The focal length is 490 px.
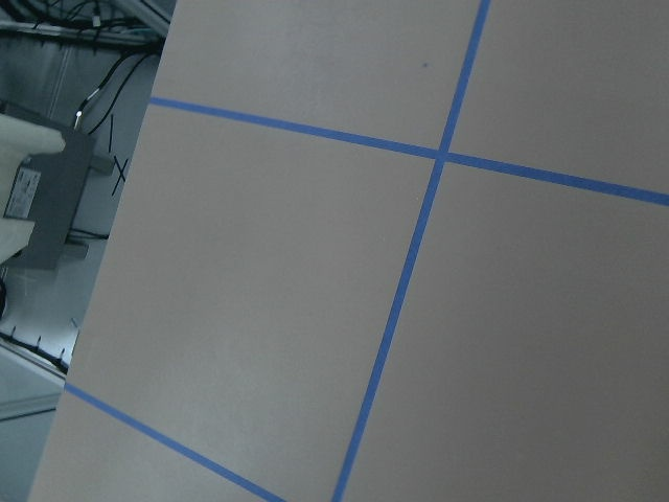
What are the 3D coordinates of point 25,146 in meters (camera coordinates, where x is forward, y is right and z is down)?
(1.033, -0.660, -0.227)

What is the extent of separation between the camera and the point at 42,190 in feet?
4.435

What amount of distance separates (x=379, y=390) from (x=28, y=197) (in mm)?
1226

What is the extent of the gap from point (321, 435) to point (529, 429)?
207 millimetres

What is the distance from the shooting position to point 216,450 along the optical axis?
1.832 ft

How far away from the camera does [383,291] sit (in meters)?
0.504

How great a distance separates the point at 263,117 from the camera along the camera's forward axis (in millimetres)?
575

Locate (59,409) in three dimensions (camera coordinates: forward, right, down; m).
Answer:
(0.645, -0.367, 0.209)

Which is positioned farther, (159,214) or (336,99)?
(159,214)

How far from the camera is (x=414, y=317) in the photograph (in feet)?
1.609

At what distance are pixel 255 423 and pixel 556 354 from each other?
0.323 m

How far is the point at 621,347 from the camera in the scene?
1.387ft

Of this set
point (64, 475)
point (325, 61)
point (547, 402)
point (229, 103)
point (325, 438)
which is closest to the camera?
point (547, 402)

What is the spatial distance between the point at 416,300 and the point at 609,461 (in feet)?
0.712

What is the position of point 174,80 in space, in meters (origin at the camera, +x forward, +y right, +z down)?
(0.627, -0.207, -0.224)

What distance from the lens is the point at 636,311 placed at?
1.382 feet

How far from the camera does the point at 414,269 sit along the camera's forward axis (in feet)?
1.623

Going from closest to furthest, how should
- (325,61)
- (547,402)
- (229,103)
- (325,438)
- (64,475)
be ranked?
(547,402)
(325,438)
(325,61)
(229,103)
(64,475)

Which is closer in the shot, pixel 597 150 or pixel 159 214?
pixel 597 150

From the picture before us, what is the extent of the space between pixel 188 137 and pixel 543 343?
0.469 metres

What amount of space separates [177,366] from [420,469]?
30.7cm

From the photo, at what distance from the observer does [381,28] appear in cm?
53.0

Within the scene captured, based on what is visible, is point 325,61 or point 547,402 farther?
point 325,61
